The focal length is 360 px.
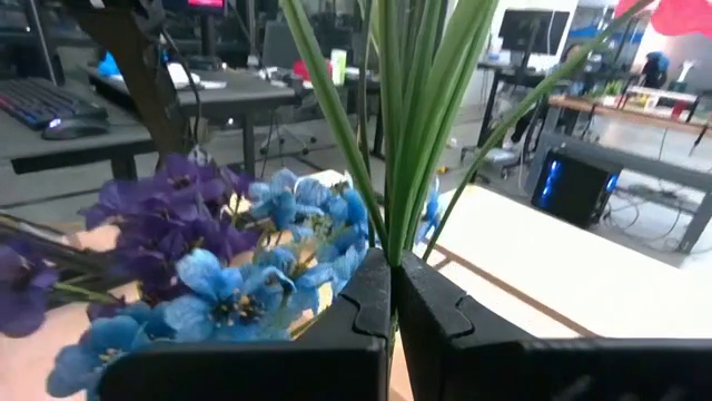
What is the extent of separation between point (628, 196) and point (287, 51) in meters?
3.20

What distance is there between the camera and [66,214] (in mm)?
2110

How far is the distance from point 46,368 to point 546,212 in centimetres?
316.4

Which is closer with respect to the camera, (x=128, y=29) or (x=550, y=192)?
(x=128, y=29)

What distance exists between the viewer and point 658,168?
8.484 feet

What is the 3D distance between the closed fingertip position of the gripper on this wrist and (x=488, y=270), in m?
0.30

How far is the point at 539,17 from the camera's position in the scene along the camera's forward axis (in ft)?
9.81

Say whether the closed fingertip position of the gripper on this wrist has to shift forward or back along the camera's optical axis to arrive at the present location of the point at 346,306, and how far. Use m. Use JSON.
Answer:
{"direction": "back", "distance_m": 0.040}

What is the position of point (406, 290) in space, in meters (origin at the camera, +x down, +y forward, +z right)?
(0.021, 0.084, 0.010)

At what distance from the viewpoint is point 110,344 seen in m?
0.13

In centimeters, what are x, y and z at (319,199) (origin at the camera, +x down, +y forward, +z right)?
(0.0, 16.4, -2.0)

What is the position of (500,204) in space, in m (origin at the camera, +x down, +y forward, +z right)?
(0.007, 0.534, 0.203)

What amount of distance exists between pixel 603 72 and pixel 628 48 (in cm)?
38.8

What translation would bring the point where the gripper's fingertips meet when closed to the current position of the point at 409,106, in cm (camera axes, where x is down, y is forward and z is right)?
(-4.4, -1.0, 0.2)

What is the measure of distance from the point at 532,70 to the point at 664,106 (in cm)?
102.9

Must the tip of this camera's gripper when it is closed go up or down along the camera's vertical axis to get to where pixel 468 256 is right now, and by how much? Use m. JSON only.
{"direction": "down", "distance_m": 0.045}

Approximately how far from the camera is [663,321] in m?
0.34

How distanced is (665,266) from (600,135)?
322.6cm

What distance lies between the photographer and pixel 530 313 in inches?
13.55

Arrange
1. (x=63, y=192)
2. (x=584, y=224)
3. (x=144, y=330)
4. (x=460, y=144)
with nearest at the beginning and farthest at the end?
(x=144, y=330)
(x=63, y=192)
(x=584, y=224)
(x=460, y=144)

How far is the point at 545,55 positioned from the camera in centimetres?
314.1

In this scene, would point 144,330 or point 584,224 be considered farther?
point 584,224

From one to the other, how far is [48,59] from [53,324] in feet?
10.82

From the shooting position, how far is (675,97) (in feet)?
8.77

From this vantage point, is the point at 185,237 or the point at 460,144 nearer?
the point at 185,237

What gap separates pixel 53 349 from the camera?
1.319 ft

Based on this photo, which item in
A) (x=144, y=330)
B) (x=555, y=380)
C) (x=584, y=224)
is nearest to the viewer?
(x=555, y=380)
